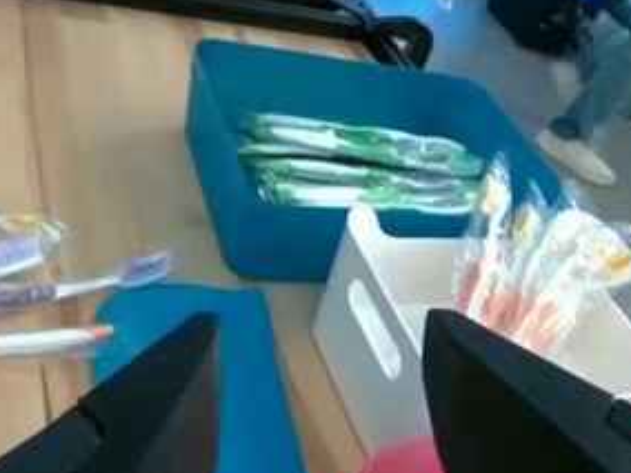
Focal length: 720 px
(1) Checking: how far is the spot at [332, 331] from my camera right now in m?
Solution: Estimated at 0.400 m.
(2) Between the spot at [474, 356] and the spot at [49, 367], which is at greater depth?
Solution: I think the spot at [49, 367].
(3) Check if the spot at [398, 449] is closer to camera than the spot at [338, 165].
Solution: Yes.
(4) The spot at [225, 81] — depth in m?
Solution: The spot at [225, 81] sits about 0.527 m away.
